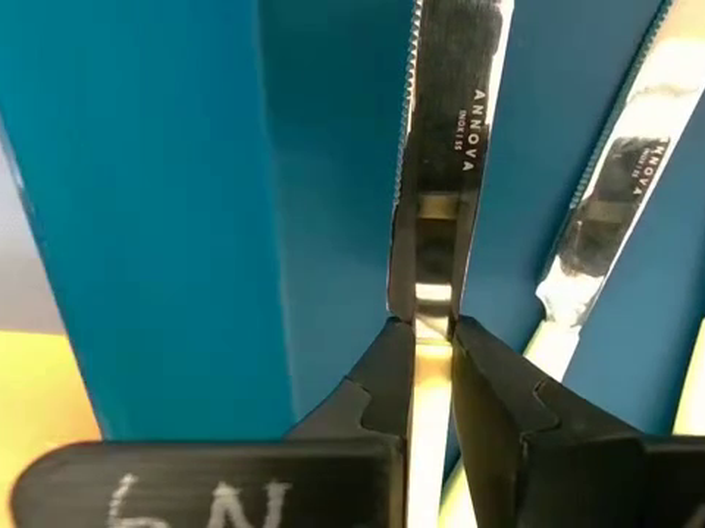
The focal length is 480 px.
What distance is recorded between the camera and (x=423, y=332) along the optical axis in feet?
0.340

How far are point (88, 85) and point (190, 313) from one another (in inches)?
1.80

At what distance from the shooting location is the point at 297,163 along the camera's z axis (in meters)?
0.126

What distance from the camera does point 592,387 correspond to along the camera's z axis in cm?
14.1

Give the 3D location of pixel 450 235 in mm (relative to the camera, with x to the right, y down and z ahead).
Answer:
(19, -6, 93)

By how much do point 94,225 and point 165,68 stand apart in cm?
3.1

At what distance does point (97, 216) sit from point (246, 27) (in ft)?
0.210

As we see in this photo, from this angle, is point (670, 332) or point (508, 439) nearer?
point (508, 439)

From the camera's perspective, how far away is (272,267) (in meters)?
0.137

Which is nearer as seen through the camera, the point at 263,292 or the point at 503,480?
the point at 503,480

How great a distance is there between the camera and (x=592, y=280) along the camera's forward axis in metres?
0.122

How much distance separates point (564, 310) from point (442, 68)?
0.258 ft

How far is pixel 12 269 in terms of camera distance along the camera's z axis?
157 mm

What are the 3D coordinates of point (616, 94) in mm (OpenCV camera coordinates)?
(62, -40, 107)

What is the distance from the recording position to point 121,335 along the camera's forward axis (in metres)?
0.080

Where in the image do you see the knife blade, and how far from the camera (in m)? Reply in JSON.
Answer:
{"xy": [435, 134], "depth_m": 0.084}

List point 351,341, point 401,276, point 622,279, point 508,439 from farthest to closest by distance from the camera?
point 351,341, point 622,279, point 401,276, point 508,439

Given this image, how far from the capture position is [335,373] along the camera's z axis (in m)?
0.153
